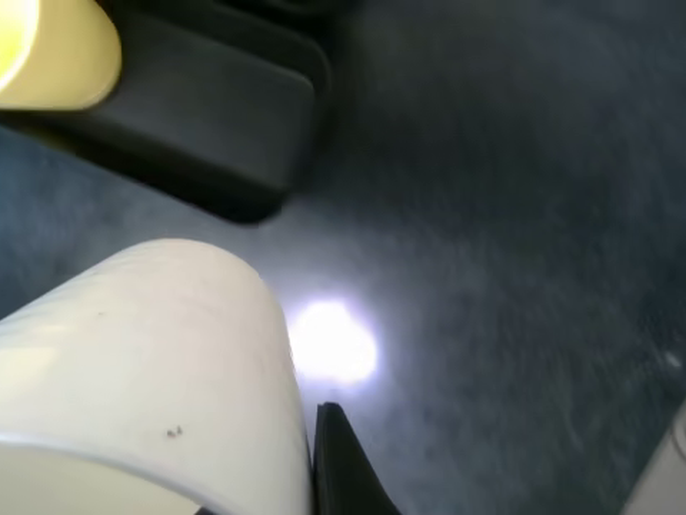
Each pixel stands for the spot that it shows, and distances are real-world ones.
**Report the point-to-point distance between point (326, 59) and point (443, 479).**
24.6 centimeters

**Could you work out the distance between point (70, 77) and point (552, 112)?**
23.6 centimeters

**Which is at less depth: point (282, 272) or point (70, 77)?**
Point (70, 77)

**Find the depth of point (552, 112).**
25.2 centimeters

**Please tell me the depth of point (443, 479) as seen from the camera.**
27.8 centimeters

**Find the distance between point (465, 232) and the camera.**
26.0 centimeters

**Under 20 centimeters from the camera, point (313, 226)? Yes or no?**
No

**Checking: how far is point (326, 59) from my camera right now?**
24.6 centimeters

